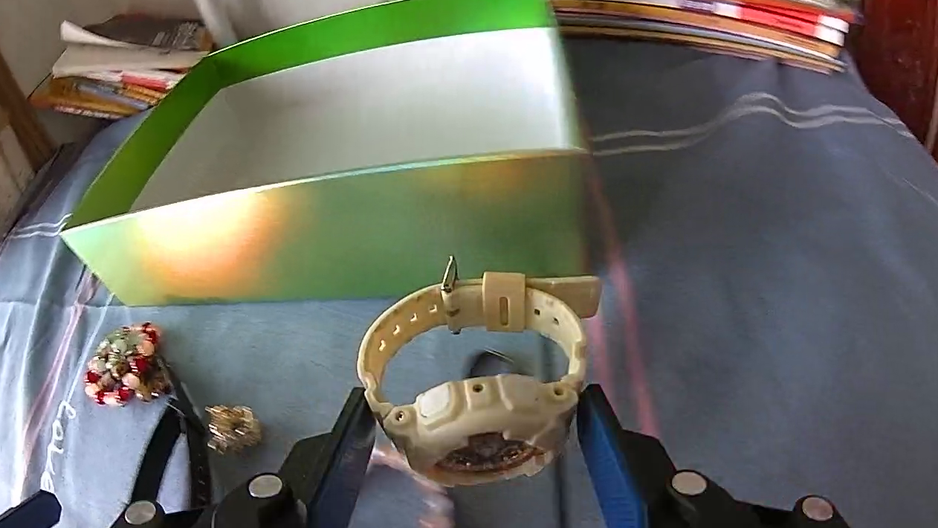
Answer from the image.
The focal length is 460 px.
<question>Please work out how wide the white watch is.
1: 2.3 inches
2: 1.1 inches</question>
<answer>1: 2.3 inches</answer>
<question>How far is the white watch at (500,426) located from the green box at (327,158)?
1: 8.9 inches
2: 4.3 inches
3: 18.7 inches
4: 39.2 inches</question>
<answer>1: 8.9 inches</answer>
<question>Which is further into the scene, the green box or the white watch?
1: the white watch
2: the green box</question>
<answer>2: the green box</answer>
